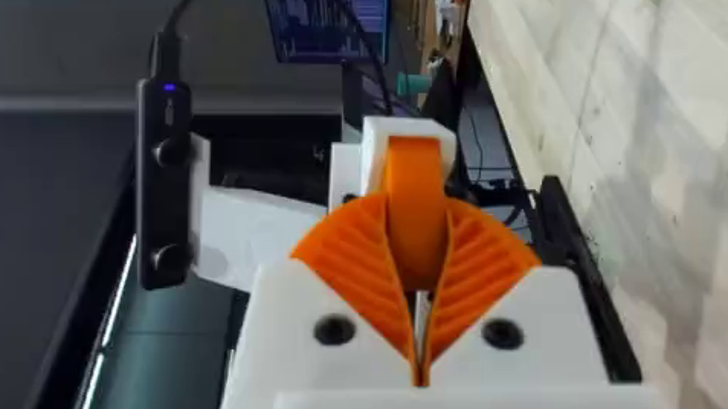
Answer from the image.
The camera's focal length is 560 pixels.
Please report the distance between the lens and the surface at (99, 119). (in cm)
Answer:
332.9
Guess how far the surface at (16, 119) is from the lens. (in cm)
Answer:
328.9
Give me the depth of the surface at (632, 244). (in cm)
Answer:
36.8
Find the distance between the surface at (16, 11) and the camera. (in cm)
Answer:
285.5
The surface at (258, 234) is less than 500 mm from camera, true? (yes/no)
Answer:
Yes.
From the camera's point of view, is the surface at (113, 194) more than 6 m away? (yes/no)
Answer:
No.
